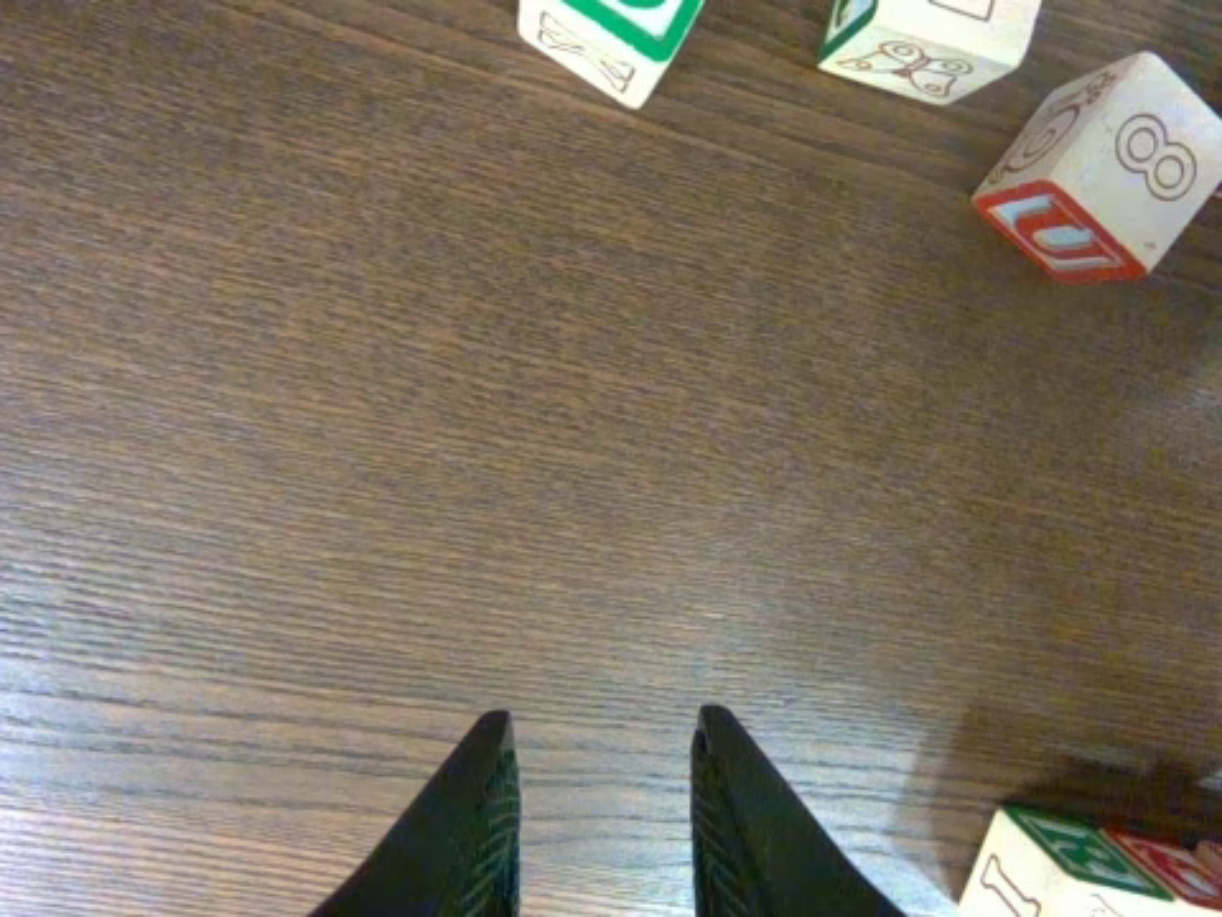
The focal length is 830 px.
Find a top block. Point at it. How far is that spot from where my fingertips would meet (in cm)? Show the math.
Where the fingertips would meet: pixel (604, 753), depth ≈ 9.5 cm
Top block: pixel (925, 49), depth ≈ 15.6 cm
Ahead = object depth - fingertip depth = 15.6 - 9.5 = 6.1 cm
Right of the fingertips ≈ 6.1 cm
Down from the fingertips ≈ -11.2 cm
Total distance = √(ahead² + right² + down²) = √(6.1² + 6.1² + (-11.2)²) = 14.1 cm
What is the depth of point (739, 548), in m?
0.194
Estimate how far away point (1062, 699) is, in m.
0.210
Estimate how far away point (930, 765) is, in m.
0.208
